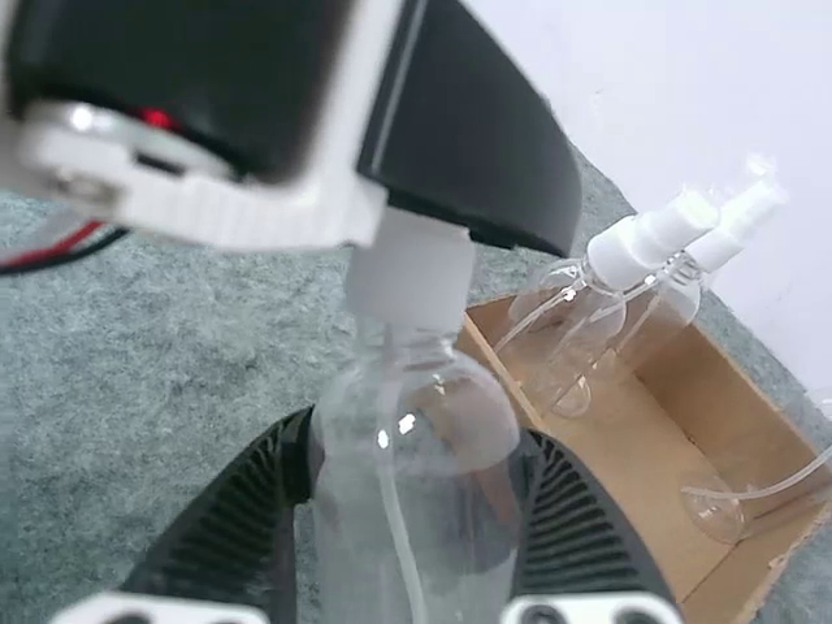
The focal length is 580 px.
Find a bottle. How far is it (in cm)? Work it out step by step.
Position in the image: (417, 467)
Opposite edges: (312, 416), (514, 416)
Apparent size = 514 − 312 = 202 px
Real size ≈ 3.9 cm
Depth = focal length × real size ÷ apparent size = 580 × 3.9 ÷ 202 = 11.2 cm
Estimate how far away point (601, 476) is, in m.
0.30
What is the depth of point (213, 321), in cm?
26.4
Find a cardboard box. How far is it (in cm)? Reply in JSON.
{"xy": [657, 428], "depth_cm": 34.4}
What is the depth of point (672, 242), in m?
0.20
